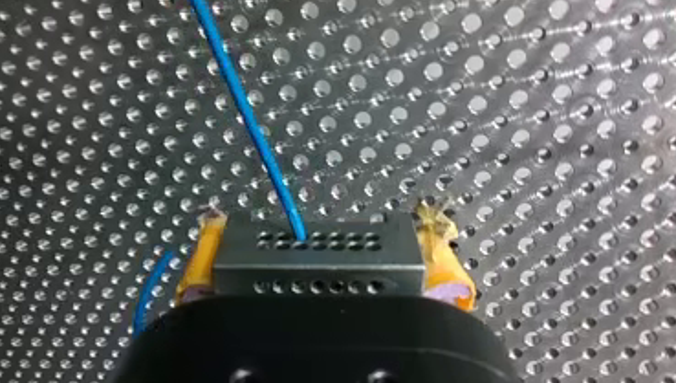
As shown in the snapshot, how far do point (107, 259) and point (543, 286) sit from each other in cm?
28.3

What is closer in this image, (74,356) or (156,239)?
(156,239)

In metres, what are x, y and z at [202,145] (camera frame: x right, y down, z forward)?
(-0.082, -0.028, 0.331)

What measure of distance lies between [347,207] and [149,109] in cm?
13.4

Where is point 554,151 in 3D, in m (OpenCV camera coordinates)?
(0.111, -0.021, 0.288)

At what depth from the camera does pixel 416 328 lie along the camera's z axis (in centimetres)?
8.1

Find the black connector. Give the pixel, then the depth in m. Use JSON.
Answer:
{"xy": [312, 255], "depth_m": 0.112}

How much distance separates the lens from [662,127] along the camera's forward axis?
10.78 inches

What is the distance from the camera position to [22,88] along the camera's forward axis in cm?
34.5

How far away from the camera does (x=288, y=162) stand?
0.322 metres

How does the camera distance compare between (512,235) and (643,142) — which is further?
(512,235)

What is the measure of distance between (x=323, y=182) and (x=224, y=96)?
0.249 feet

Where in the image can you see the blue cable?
[242,109]

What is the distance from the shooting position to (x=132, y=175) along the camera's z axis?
34.8 centimetres

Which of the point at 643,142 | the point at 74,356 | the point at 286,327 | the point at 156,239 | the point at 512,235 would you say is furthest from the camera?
the point at 74,356

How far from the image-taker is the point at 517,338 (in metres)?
0.327

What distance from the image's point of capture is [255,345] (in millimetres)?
77

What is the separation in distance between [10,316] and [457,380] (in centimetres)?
44.3

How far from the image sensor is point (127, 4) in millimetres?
312
